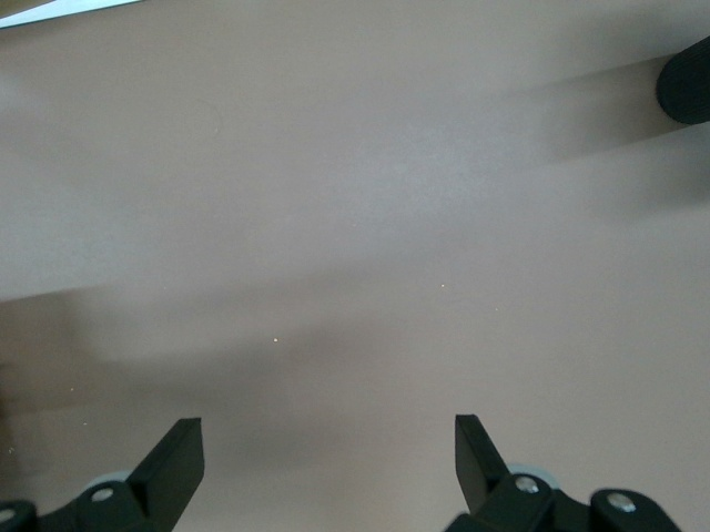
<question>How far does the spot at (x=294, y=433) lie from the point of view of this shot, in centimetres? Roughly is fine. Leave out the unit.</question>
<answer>62</answer>
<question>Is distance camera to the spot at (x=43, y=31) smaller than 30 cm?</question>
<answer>no</answer>
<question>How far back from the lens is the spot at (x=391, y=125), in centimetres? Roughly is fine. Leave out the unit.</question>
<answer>57</answer>
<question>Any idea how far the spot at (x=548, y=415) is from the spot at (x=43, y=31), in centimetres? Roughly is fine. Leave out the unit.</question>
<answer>87</answer>
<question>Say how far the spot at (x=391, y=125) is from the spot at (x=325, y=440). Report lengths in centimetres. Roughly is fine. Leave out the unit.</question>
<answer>45</answer>
